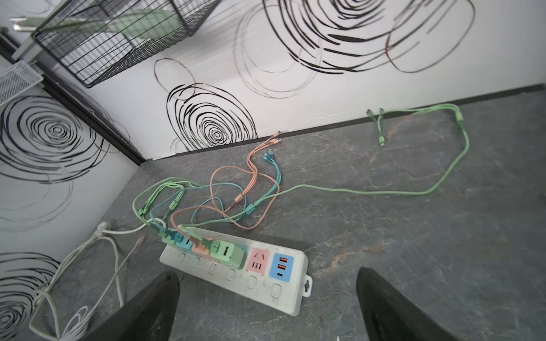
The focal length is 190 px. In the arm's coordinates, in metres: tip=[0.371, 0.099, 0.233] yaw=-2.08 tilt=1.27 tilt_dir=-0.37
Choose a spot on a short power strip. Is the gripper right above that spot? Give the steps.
Short power strip: at (270, 278)
Spot straight below the gripper: (337, 332)
Offset right in the image: about -0.078 m
Offset up in the image: about 0.062 m
Image right, in the arm's axes = (cos(yaw), sin(yaw)) = (cos(-2.08), sin(-2.08)) = (-0.487, -0.873)
Image up, in the arm's axes = (-sin(yaw), cos(yaw)) = (0.873, -0.487)
Move = offset right * image right + offset up * image up = -0.078 * (-0.487, -0.873) + 0.062 * (0.873, -0.487) = (0.092, 0.038) m
Goal = tip + move = (0.371, 0.099) + (0.092, 0.038) = (0.463, 0.137) m
Distance to move = sqrt(0.092^2 + 0.038^2) = 0.100 m
Lined up (within 0.02 m)? 0.100 >= 0.02, so no
